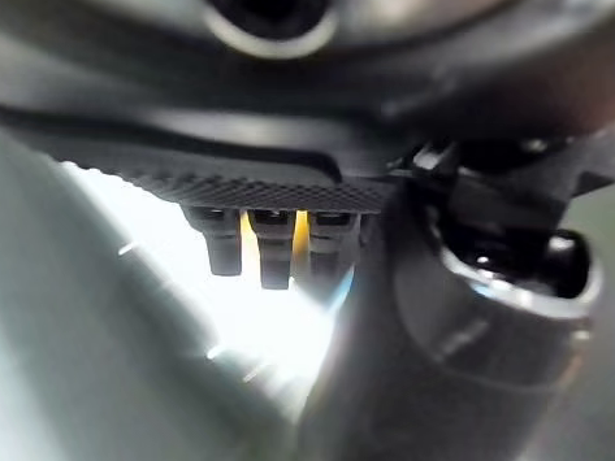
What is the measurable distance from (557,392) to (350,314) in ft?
0.114

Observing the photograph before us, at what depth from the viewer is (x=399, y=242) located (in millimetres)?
62

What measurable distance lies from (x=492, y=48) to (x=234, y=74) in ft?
0.092

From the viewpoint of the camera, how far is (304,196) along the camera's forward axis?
78mm

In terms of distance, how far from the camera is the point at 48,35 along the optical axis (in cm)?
4.5

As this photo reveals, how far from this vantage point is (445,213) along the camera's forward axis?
0.063 metres

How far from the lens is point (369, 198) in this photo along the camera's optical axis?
7.5 centimetres

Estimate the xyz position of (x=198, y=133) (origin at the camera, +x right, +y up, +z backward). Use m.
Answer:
(-0.014, 0.012, -0.053)

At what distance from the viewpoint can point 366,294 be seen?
0.068 m

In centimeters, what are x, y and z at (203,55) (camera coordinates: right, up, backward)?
(-1.1, 1.9, -4.6)

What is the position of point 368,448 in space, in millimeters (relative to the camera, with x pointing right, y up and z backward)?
(12, -42, -71)

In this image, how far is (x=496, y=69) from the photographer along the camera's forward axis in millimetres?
45

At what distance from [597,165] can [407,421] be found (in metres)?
0.049

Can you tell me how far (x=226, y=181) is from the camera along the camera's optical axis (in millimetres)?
73

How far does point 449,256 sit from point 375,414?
1.31 inches

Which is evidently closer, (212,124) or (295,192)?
(212,124)

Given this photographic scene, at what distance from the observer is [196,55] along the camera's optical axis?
0.046 metres

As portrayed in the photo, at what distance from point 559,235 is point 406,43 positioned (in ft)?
0.131

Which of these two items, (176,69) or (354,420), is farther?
(354,420)

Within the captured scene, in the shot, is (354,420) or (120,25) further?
(354,420)

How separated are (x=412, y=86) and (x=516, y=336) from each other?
0.116 ft
